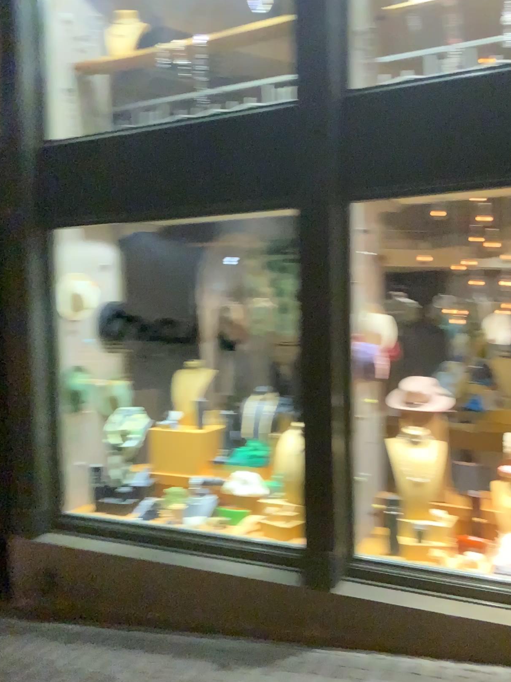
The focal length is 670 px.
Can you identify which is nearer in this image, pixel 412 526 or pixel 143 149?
pixel 412 526

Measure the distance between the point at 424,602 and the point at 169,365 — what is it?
2.56 metres

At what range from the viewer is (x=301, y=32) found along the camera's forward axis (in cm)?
333

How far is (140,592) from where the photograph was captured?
12.7 ft

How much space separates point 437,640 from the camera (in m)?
3.06

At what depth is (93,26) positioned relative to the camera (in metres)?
4.48

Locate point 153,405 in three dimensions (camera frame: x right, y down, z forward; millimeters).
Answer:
(-743, 472, 4903)

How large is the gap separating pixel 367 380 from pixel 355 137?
47.4 inches

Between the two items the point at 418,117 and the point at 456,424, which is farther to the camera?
the point at 456,424

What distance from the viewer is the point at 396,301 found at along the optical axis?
150 inches

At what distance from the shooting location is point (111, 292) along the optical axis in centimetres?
466

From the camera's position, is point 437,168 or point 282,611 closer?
point 437,168

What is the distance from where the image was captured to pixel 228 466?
4598 millimetres

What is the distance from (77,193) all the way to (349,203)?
180 centimetres

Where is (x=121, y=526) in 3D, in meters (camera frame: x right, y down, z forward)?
(-0.81, 1.12, 4.10)

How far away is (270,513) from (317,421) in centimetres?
99

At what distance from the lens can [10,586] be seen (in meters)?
4.50

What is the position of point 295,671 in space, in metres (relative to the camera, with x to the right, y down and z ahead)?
(0.18, 1.49, 3.04)

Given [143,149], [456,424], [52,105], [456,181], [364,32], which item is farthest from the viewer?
[52,105]

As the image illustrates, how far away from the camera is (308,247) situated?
3.32 metres

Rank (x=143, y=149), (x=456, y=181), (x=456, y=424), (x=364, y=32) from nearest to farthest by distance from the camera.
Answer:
(x=456, y=181), (x=364, y=32), (x=456, y=424), (x=143, y=149)

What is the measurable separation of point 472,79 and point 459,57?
1.69m

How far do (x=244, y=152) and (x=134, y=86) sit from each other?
140cm
